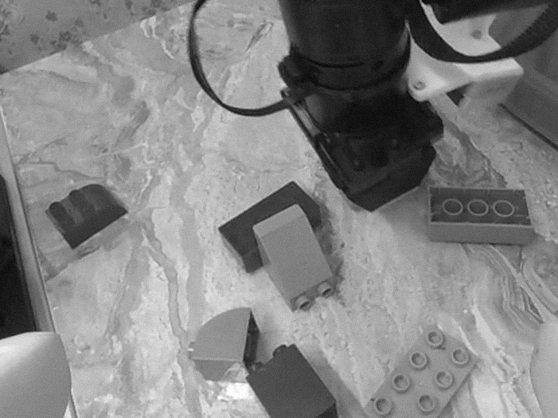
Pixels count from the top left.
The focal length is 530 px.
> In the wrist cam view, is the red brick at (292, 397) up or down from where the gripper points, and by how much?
Down 6.0 inches.
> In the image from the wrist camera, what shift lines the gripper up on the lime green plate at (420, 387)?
Right 2.7 inches, down 6.4 inches.
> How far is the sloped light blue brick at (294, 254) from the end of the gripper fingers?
8.9 inches.
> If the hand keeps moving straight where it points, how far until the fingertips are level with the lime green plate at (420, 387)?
5.1 inches.
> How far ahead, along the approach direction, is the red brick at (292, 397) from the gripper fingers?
4.6 inches.
